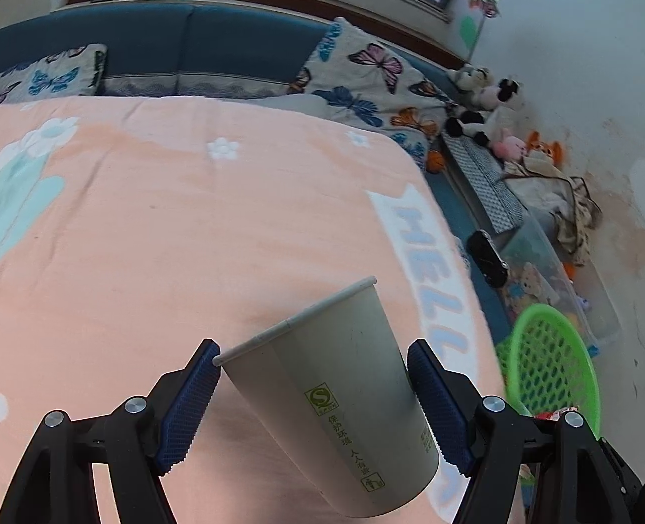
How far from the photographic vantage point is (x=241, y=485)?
0.505 feet

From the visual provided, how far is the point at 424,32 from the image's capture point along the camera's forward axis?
142.0 centimetres

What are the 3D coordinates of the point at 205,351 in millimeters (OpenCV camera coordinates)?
(-42, 32, 102)

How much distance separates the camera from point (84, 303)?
0.593 ft

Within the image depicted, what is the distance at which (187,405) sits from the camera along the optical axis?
0.262 feet

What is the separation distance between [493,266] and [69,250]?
95.5 centimetres

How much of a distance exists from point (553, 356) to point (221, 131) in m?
0.609

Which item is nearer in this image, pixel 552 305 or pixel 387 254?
pixel 387 254

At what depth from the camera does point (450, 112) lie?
108.6 cm

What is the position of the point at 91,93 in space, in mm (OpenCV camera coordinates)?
(-800, -595, 718)

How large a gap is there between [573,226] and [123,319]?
1.109 m

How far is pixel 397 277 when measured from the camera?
0.308 metres

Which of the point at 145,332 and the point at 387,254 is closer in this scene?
the point at 145,332

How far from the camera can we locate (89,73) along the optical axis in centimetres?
68.9

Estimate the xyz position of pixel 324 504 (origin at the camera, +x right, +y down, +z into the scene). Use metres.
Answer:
(0.003, 0.166, 0.161)

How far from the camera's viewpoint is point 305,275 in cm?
26.9

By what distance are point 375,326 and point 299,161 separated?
0.309 m

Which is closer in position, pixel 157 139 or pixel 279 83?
pixel 157 139

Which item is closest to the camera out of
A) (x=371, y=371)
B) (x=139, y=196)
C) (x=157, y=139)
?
(x=371, y=371)

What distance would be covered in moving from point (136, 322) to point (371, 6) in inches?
75.07

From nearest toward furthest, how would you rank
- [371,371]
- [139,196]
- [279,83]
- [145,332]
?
[371,371], [145,332], [139,196], [279,83]

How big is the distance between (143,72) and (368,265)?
3.691 ft

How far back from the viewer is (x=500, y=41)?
3.255 ft
